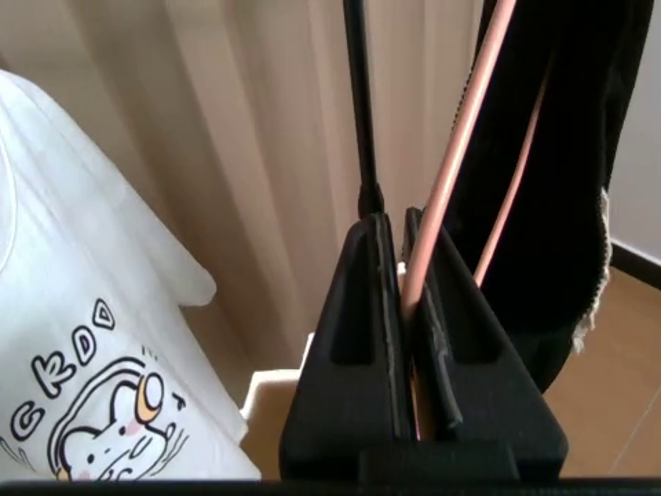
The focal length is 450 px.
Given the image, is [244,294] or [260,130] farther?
[244,294]

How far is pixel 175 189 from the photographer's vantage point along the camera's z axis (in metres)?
0.84

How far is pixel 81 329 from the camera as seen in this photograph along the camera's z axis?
0.42 metres

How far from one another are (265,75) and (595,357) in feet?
3.88

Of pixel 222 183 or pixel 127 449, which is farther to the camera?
pixel 222 183

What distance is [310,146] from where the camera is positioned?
0.99 metres

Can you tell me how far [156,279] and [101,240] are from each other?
104 millimetres

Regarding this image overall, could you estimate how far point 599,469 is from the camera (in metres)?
1.05

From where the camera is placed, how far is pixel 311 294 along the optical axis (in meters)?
1.29

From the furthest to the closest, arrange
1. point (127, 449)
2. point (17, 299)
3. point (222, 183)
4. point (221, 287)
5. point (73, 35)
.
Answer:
point (221, 287), point (222, 183), point (73, 35), point (127, 449), point (17, 299)

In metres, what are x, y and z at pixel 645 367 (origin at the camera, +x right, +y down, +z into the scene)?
(0.904, 0.342, 1.220)

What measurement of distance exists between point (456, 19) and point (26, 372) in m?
1.12

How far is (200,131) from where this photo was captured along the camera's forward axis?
80.4cm

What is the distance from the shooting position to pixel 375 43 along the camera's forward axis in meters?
0.95

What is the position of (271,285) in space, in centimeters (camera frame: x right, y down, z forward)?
(-14.4, 9.4, 115.5)

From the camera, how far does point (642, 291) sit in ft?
4.58

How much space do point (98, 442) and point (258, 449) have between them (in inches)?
31.71

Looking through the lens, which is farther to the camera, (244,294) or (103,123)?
(244,294)

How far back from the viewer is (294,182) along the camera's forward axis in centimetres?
102.2

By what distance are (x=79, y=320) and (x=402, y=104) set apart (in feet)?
2.98

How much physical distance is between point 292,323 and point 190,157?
61.7 cm

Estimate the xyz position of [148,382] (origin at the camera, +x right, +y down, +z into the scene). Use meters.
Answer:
(-0.200, 0.148, 0.510)

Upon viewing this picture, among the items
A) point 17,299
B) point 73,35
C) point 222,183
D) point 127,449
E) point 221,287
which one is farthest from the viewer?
point 221,287
